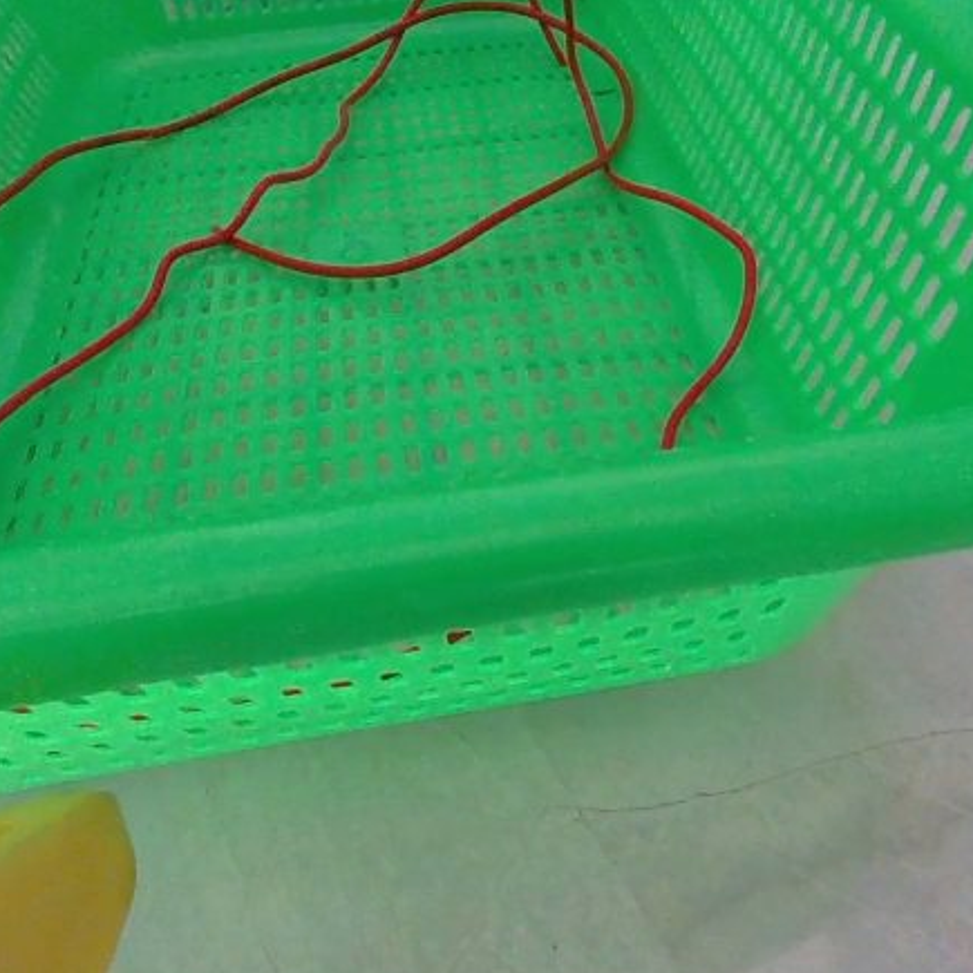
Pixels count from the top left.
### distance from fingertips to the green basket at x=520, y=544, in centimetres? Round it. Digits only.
3

